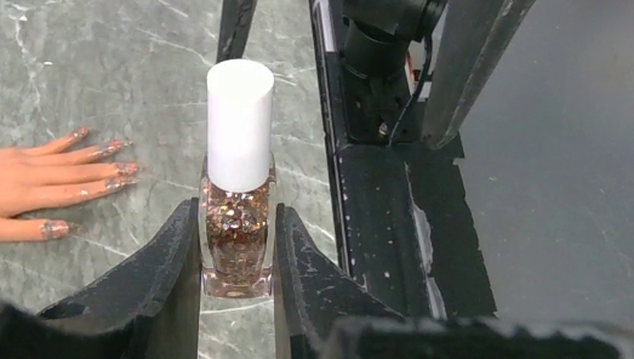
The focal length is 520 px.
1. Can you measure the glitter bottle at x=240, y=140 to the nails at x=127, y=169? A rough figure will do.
Somewhere around 36 cm.
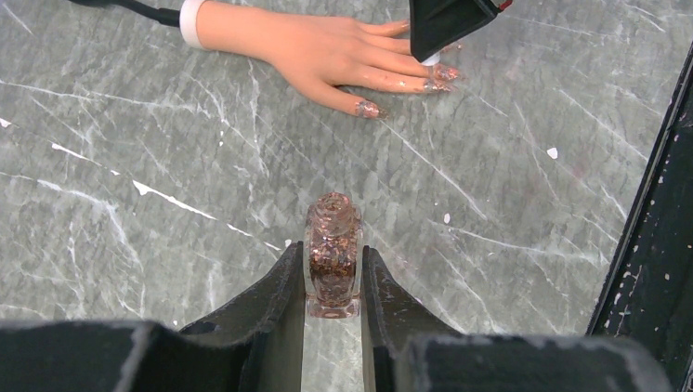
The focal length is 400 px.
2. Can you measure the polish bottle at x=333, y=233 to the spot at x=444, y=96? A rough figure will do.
Somewhere around 27 cm.
